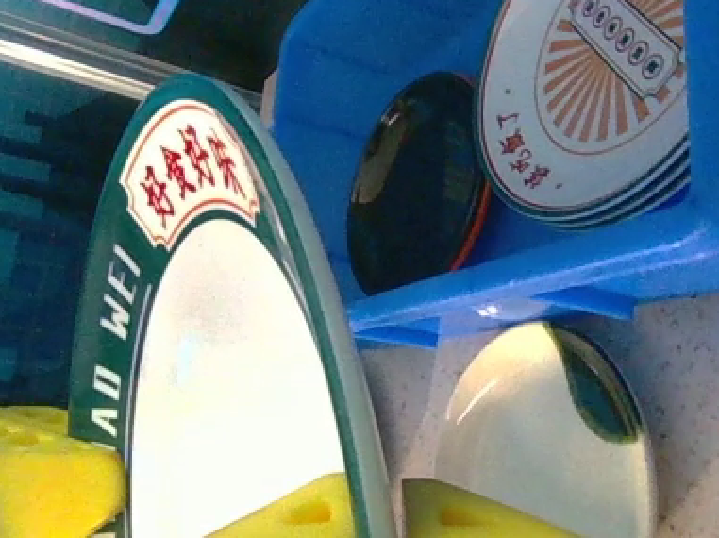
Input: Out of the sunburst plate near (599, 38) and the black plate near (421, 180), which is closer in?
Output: sunburst plate
